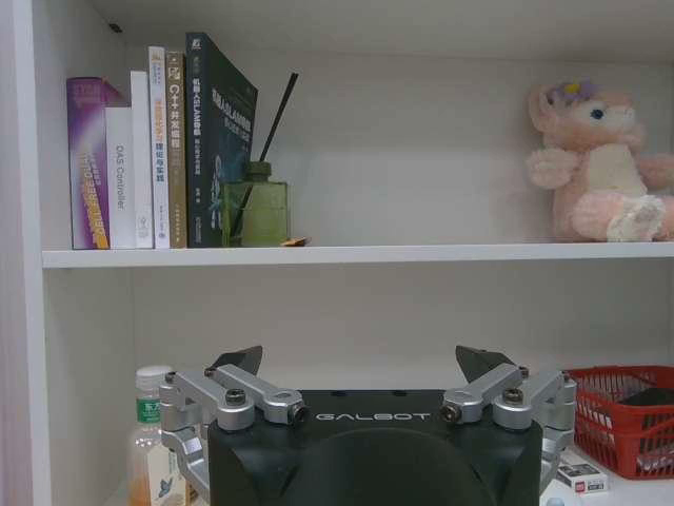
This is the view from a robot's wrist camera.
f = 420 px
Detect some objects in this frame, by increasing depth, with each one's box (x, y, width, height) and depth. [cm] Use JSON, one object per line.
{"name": "clear plastic bottle", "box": [128, 366, 59, 140], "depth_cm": 45.9}
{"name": "white book", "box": [131, 71, 23, 178], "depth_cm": 48.2}
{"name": "purple book", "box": [66, 77, 58, 172], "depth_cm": 48.4}
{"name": "brown book", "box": [166, 52, 21, 196], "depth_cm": 48.7}
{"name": "white book", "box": [148, 46, 22, 203], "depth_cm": 48.7}
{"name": "white book", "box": [105, 108, 31, 141], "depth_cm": 48.9}
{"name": "dark green book", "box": [186, 33, 72, 215], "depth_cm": 54.7}
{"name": "small white box", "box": [556, 450, 53, 44], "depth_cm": 56.6}
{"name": "green glass diffuser bottle", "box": [222, 161, 67, 86], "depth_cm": 56.6}
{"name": "red plastic basket", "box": [569, 366, 105, 114], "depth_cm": 58.1}
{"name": "pink plush toy", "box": [527, 81, 147, 160], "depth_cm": 63.8}

